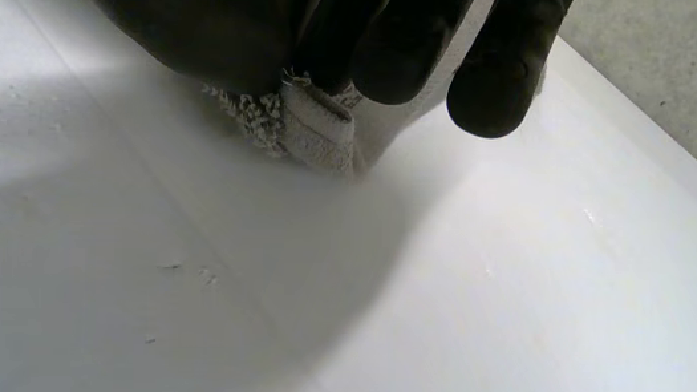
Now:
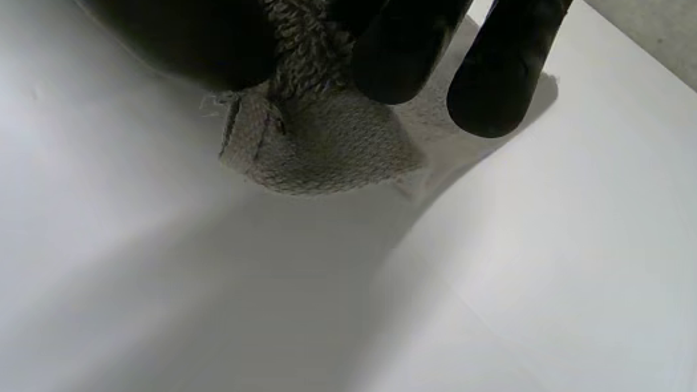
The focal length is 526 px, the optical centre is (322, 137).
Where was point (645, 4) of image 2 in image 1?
[647, 59]
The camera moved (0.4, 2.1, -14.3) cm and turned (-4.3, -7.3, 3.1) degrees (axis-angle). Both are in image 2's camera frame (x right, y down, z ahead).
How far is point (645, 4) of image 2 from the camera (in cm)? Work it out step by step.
Match in image 1: (647, 59)
Lens distortion: small
Without the rotation = (647, 59) rotated by (4.3, 7.3, -3.1) degrees = (748, -13)
Parallax in x = 748 - 645 = 103 px
Pixels from centre = 748 - 322 = 426 px
Depth = (focal length · move right - pixels from centre · move ahead) / parallax = (526 · 0.4 - 426 · (-14.3)) / 103 = (210.4 - (-6091.8)) / 103 = 6302.2 / 103 = 61.2 cm
